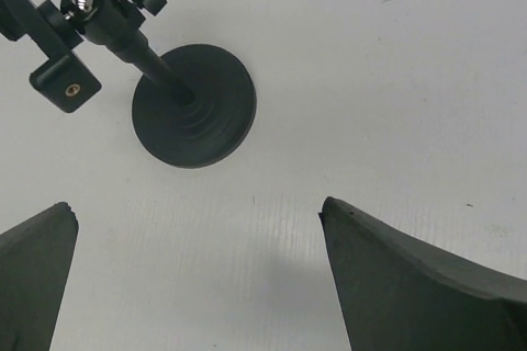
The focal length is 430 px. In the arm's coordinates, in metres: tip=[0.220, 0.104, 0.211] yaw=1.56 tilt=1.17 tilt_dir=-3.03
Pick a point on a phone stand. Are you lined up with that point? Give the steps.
Phone stand: pixel (194, 102)
Spot straight below the gripper: (277, 244)
Offset right in the image ≈ -0.061 m
Offset up in the image ≈ 0.118 m
Image right, in the arm's axes = (cos(yaw), sin(yaw)) = (cos(1.56), sin(1.56)) = (0.011, 1.000)
Image up, in the arm's axes = (-sin(yaw), cos(yaw)) = (-1.000, 0.011)
Move = offset right × image right + offset up × image up = -0.061 × (0.011, 1.000) + 0.118 × (-1.000, 0.011) = (-0.119, -0.060) m
New position = tip + move = (0.220, 0.104) + (-0.119, -0.060) = (0.101, 0.044) m
Length of the move = √((-0.119)² + (-0.060)²) = 0.133 m
Lined up (within 0.02 m)? 0.133 ≥ 0.02, so no
